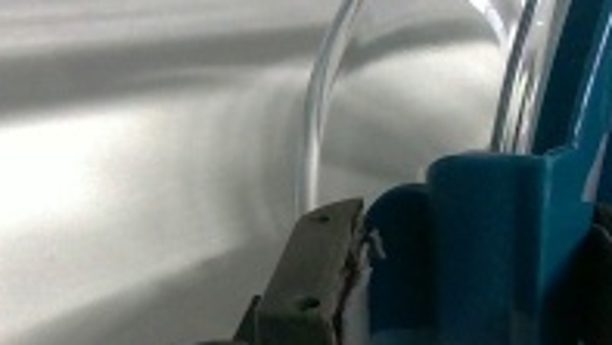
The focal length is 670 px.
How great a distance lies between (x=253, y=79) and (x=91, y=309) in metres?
0.09

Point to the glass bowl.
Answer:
(427, 35)

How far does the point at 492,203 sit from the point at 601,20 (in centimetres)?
3.0

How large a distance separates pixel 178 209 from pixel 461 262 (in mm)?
93

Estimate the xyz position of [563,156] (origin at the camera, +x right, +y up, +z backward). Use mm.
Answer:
(34, 2, -86)

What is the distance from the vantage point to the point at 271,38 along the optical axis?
230mm

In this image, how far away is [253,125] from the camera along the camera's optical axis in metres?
0.20

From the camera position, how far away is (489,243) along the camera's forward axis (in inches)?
3.49

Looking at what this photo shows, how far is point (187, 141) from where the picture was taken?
0.18 meters

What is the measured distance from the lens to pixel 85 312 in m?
0.14

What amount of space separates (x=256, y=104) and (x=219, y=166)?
30 millimetres

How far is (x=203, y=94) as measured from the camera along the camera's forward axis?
0.653 feet

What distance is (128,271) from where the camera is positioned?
153 mm

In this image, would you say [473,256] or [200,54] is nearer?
[473,256]

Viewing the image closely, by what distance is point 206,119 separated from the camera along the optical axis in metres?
0.19

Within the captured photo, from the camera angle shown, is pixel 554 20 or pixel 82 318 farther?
pixel 82 318

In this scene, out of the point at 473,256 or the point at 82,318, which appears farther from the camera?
the point at 82,318

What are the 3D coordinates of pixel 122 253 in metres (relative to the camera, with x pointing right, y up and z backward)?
(-0.040, -0.018, -0.155)
